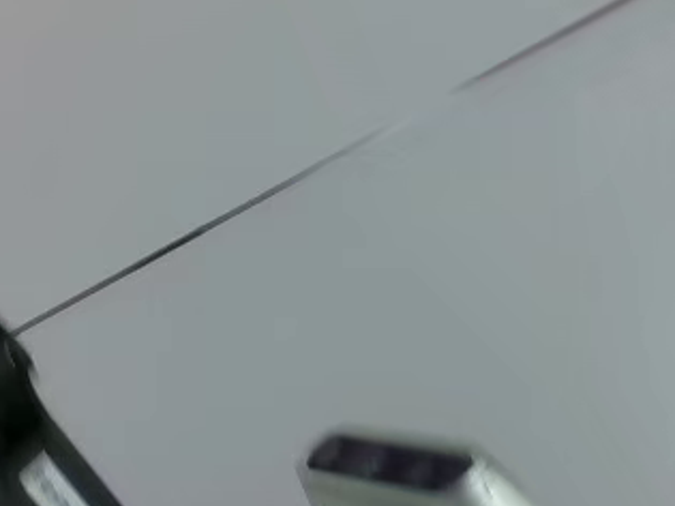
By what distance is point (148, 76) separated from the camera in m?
0.653

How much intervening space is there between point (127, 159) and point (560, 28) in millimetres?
224

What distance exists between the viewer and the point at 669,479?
2.220 ft

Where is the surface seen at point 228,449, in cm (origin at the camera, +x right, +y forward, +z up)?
(-5.5, 65.3, -9.9)

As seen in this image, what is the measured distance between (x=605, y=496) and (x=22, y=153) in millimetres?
342

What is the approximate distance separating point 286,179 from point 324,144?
26 mm

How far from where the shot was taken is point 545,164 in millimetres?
668

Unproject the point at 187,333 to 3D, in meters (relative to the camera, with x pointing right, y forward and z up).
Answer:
(-0.075, 0.653, -0.040)

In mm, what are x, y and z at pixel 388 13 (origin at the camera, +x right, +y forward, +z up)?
(25, 661, 118)

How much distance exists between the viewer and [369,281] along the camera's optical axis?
660 mm

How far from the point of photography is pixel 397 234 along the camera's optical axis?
66.2 cm

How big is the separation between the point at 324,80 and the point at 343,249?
0.277 feet

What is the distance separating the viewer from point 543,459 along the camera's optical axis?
66.6cm

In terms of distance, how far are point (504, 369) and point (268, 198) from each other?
0.148 m

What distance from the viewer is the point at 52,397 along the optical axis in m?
0.646

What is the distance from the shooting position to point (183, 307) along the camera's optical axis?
65.3 centimetres

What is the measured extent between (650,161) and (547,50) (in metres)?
0.076

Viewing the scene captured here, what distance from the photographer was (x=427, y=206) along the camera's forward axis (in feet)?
2.175
